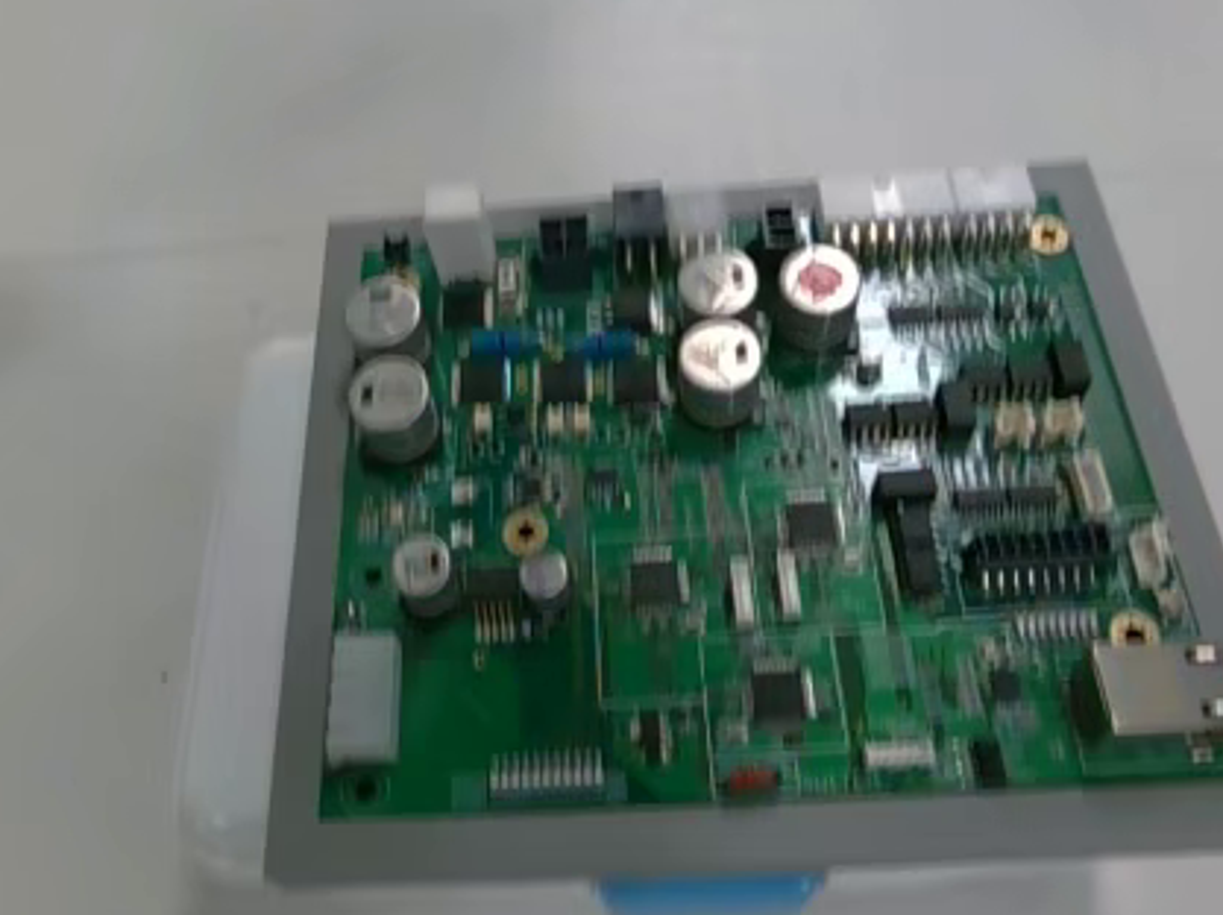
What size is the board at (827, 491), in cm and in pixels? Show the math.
Physical size ~ 17.0 cm
Opposite edges: (340, 513), (1149, 478)
Size in pixels = sqrt((1149 - 340)**2 + (513 - 478)**2) = 810 px
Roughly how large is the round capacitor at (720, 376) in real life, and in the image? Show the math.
Physical size ~ 2.3 cm
Opposite edges: (720, 321), (720, 426)
Size in pixels = 426 - 321 = 105 px
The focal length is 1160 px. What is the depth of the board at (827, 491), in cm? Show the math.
Depth = focal length * physical size / size in pixels = 1160 * 17.0 / 810 = 24.3 cm
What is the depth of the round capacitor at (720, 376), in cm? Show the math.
Depth = focal length * physical size / size in pixels = 1160 * 2.3 / 105 = 25.4 cm
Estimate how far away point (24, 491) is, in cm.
43.5
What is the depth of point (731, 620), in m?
0.231
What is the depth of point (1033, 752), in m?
0.212
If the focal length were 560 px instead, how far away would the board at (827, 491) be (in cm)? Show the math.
Depth = focal length * physical size / size in pixels = 560 * 17.0 / 810 = 11.8 cm
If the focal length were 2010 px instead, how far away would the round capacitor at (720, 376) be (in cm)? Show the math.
Depth = focal length * physical size / size in pixels = 2010 * 2.3 / 105 = 44.0 cm
